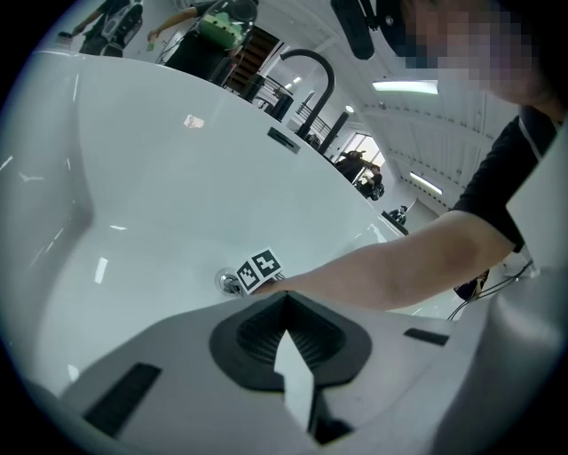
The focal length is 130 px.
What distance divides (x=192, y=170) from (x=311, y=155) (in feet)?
0.817

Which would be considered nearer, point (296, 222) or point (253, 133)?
point (253, 133)

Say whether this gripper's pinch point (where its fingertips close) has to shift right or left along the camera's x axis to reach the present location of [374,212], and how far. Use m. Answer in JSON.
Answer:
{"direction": "right", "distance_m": 0.365}

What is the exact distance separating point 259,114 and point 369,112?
2.596 metres

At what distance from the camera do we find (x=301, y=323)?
0.279 feet

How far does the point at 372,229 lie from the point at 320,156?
0.398m

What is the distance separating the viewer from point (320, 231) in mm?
410

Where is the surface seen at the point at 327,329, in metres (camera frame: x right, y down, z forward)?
(0.024, 0.058, 0.061)

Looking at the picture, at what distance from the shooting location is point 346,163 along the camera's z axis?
1.045m

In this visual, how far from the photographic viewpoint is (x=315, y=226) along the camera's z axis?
391 millimetres

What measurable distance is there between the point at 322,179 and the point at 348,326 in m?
0.326

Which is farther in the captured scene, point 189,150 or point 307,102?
point 307,102

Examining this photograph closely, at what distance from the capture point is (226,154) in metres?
0.217

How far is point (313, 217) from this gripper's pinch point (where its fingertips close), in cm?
28.3

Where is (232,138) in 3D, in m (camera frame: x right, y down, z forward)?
(-0.094, -0.158, 0.207)

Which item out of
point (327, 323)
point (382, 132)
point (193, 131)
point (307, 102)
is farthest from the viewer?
point (307, 102)

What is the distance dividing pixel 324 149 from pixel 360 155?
0.967 m

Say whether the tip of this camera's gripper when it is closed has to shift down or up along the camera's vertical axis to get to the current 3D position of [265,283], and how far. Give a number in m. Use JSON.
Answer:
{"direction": "down", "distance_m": 0.061}

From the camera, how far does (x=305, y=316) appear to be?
0.264 ft

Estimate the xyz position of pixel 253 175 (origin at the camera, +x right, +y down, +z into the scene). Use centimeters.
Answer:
(-6.2, -10.1, 25.7)

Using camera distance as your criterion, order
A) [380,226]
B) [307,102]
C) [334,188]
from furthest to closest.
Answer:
[307,102] → [380,226] → [334,188]

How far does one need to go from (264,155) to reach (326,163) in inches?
6.26

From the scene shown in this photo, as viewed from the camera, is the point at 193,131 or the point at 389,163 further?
the point at 389,163

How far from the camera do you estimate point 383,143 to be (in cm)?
216.5

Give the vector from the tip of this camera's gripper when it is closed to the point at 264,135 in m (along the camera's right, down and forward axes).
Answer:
(-0.045, -0.227, 0.118)

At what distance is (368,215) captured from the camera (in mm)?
487

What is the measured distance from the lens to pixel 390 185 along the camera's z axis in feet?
9.355
